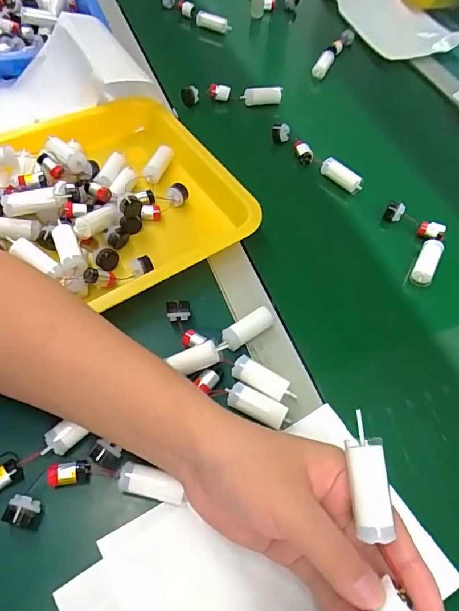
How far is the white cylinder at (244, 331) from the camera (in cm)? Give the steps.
Opposite edges: (223, 342), (271, 311)
Real size: about 5.2 cm
Apparent size = sqrt((271 - 223)^2 + (342 - 311)^2) = 57 px
Focal length: about 430 px
Depth = focal length * real size / apparent size = 430 * 5.2 / 57 = 39.2 cm
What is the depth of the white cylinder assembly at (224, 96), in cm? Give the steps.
Opposite edges: (180, 95), (282, 95)
Real size: about 13.9 cm
Apparent size = 282 - 180 = 102 px
Depth = focal length * real size / apparent size = 430 * 13.9 / 102 = 58.6 cm
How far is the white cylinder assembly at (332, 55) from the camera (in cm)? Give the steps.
Opposite edges: (351, 30), (312, 78)
Real size: about 9.9 cm
Apparent size = sqrt((351 - 312)^2 + (78 - 30)^2) = 62 px
Depth = focal length * real size / apparent size = 430 * 9.9 / 62 = 68.7 cm
